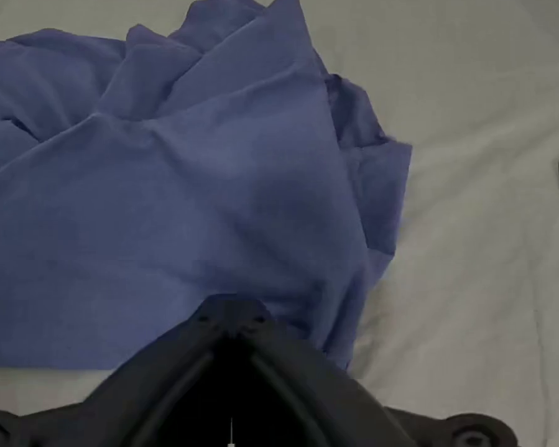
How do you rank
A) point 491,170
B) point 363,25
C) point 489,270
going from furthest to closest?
point 363,25 → point 491,170 → point 489,270

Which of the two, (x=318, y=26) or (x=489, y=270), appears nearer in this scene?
(x=489, y=270)

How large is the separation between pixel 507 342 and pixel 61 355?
0.280 metres

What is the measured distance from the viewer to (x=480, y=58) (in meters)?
0.324

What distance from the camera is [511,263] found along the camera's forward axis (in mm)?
230

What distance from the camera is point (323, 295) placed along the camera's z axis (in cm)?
19.0

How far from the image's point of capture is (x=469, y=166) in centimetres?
26.3

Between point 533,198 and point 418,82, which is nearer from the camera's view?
point 533,198

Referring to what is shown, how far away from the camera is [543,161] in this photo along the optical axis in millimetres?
268

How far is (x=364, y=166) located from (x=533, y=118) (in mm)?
211

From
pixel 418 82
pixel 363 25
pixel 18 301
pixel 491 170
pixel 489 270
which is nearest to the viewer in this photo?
pixel 18 301

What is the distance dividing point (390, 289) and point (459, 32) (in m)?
0.320

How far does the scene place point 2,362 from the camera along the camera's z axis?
0.171 m

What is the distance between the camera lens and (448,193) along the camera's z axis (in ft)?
0.830

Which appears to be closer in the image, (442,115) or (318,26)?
(442,115)

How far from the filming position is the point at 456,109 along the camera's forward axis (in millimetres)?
290

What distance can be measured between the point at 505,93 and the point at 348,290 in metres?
0.276

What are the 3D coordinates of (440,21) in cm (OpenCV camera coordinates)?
(20.4, -23.0, 35.2)

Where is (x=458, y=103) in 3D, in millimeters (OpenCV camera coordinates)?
(171, -102, 292)

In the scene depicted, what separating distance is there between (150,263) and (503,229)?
0.250 meters

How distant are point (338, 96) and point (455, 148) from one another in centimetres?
11.0

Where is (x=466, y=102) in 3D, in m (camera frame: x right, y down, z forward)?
(0.180, -0.104, 0.293)

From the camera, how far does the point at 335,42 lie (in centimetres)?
32.4
